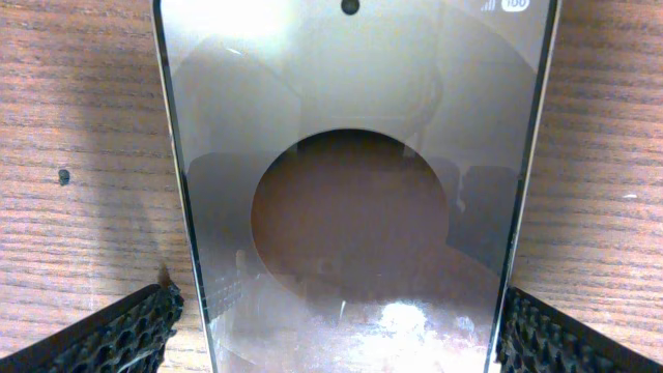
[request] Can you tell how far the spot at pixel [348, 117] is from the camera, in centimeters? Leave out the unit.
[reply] 7.4
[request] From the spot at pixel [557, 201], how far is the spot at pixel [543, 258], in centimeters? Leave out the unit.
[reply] 1.7
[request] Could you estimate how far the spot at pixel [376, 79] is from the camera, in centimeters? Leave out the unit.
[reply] 7.1
